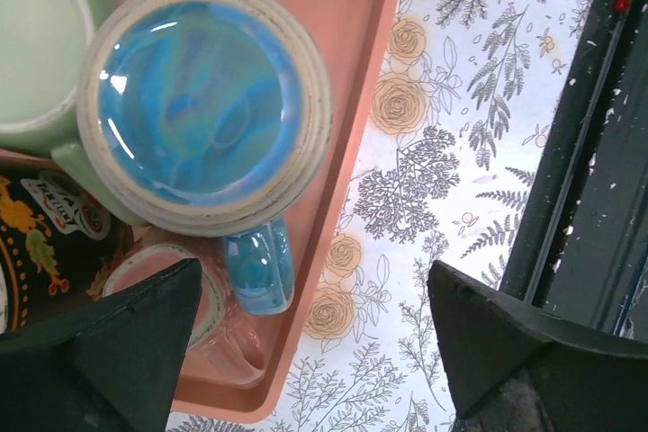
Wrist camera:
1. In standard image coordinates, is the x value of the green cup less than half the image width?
yes
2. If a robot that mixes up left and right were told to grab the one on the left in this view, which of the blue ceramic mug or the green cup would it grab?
the blue ceramic mug
